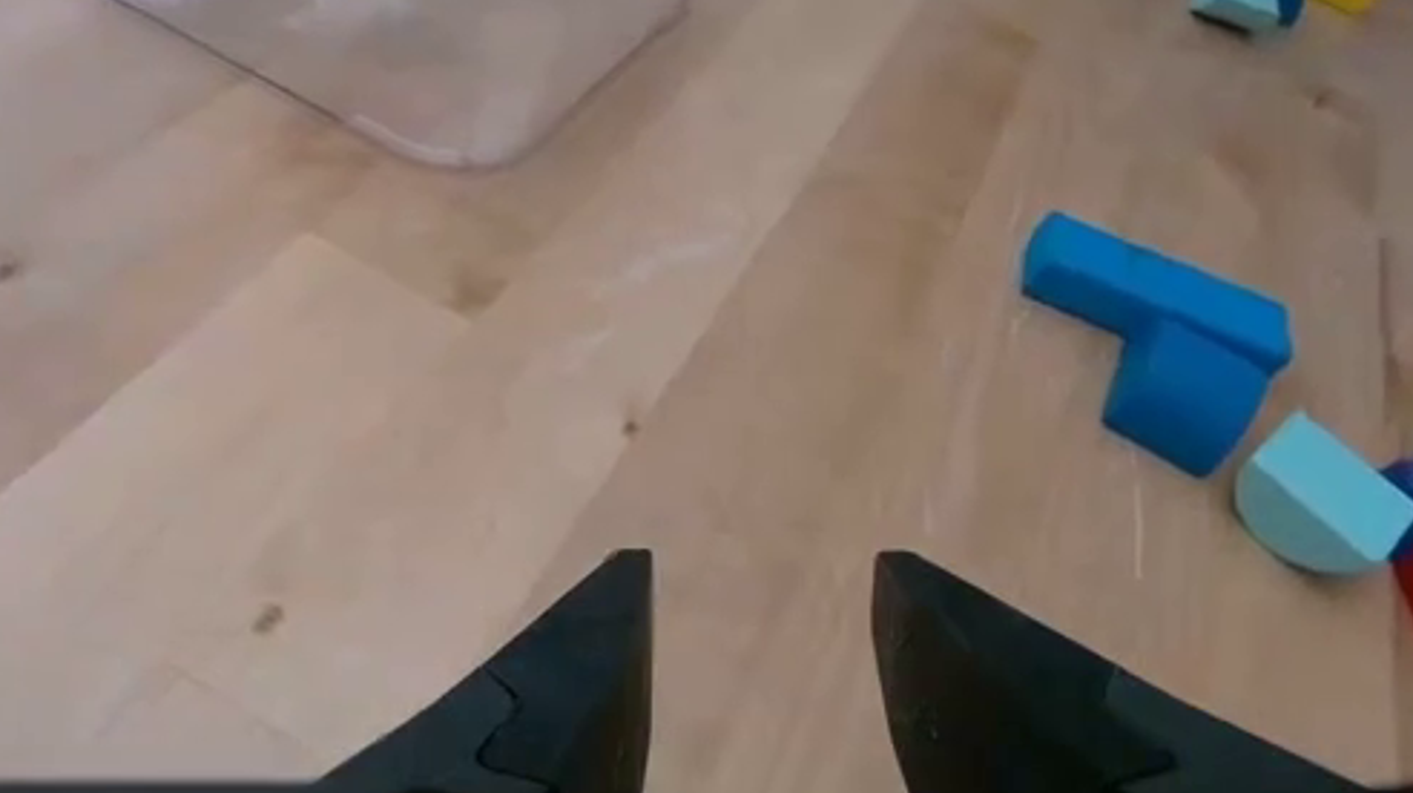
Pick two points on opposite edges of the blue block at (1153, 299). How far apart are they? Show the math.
Real size ≈ 7.8 cm
Edge pixels: (1026, 248), (1290, 355)
Size in pixels = √((1290 − 1026)² + (355 − 248)²) = 285 px
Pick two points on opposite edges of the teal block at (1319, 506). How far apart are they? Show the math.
Real size ≈ 3.2 cm
Edge pixels: (1278, 557), (1358, 459)
Size in pixels = √((1358 − 1278)² + (557 − 459)²) = 127 px
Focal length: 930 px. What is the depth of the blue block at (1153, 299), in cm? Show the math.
Depth = focal length × real size ÷ size in pixels = 930 × 7.8 ÷ 285 = 25.5 cm
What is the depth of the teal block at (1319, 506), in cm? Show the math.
Depth = focal length × real size ÷ size in pixels = 930 × 3.2 ÷ 127 = 23.4 cm
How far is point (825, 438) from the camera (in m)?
0.223
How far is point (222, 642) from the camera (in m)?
0.166
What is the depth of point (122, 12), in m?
0.250
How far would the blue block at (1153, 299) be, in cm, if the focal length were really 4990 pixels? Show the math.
Depth = focal length × real size ÷ size in pixels = 4990 × 7.8 ÷ 285 = 136.6 cm
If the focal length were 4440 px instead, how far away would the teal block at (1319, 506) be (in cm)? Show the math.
Depth = focal length × real size ÷ size in pixels = 4440 × 3.2 ÷ 127 = 111.9 cm
